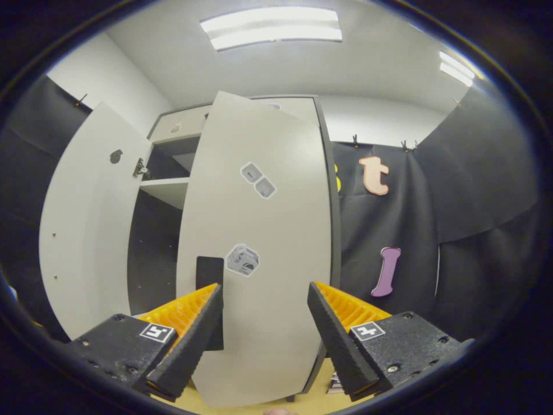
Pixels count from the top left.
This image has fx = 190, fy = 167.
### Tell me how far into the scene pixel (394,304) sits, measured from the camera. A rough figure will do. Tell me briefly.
653 mm or so.

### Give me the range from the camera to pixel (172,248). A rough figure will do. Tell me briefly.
Depth: 565 mm.

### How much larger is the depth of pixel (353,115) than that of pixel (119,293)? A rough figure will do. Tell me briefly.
Looks like 1168 mm.

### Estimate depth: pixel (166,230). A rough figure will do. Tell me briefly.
Around 536 mm.

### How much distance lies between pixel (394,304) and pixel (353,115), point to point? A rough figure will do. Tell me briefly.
1723 mm or so.

